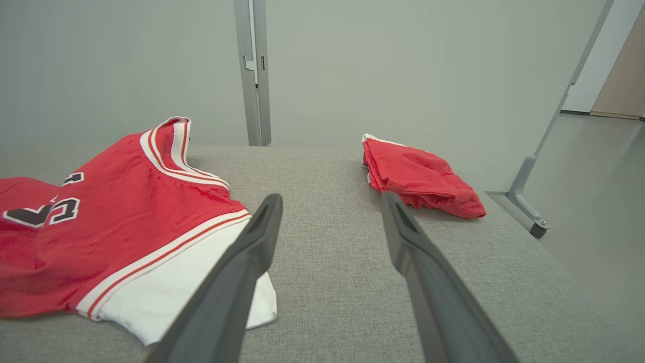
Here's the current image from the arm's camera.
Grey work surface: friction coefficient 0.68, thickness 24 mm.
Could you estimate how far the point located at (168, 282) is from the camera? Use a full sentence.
The depth of the point located at (168, 282) is 20.6 centimeters.
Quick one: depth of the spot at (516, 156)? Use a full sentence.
The distance from the camera to the spot at (516, 156) is 88.8 centimeters.
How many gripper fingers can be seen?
There are two gripper fingers.
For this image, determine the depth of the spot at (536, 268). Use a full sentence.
The picture puts the spot at (536, 268) at a depth of 26.8 centimeters.
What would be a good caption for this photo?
A robot gripper faces a spread-out red and white garment and a folded red one on a grey surface.
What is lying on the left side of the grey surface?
A red and white jersey
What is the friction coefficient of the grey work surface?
0.68
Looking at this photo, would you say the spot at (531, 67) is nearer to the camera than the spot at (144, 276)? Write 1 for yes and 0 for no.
0
